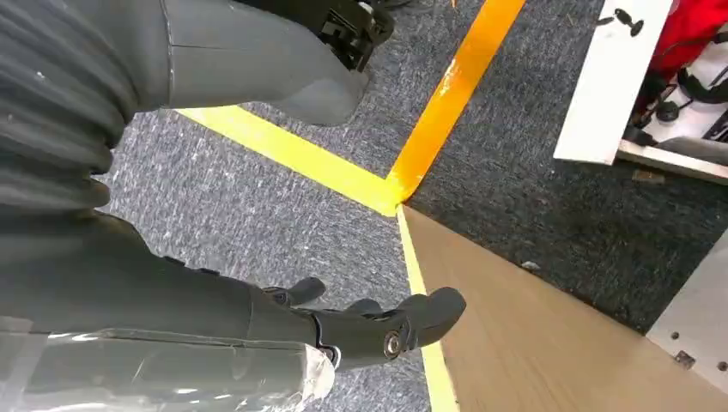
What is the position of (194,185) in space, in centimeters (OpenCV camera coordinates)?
(-32.7, -4.4, 71.2)

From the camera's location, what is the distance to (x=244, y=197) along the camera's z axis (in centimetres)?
71.1

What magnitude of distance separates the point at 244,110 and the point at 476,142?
428 millimetres

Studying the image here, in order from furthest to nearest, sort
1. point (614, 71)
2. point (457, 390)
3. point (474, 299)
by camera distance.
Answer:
point (614, 71)
point (474, 299)
point (457, 390)

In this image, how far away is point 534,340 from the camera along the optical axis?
274 mm

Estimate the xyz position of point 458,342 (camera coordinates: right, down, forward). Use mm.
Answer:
(49, 70, 195)

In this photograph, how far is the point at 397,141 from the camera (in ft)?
2.213

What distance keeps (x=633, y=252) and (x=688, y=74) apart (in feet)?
1.023

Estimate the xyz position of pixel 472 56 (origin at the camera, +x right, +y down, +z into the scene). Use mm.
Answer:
(188, -265, 642)

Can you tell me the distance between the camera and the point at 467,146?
26.34 inches

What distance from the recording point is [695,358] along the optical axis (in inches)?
24.13

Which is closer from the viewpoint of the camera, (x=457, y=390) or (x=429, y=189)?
(x=457, y=390)

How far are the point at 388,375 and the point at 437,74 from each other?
593 mm

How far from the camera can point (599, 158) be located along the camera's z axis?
0.533m

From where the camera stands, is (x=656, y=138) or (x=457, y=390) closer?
(x=457, y=390)

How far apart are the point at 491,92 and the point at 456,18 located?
14.0cm

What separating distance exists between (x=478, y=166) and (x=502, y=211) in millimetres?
96

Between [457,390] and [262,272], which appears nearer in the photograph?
[457,390]

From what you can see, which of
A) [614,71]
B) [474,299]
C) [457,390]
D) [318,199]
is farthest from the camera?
[318,199]

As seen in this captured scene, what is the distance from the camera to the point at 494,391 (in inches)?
6.43

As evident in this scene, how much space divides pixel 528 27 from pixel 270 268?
0.640 metres

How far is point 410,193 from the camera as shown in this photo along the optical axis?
690 mm

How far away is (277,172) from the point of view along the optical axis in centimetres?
69.9
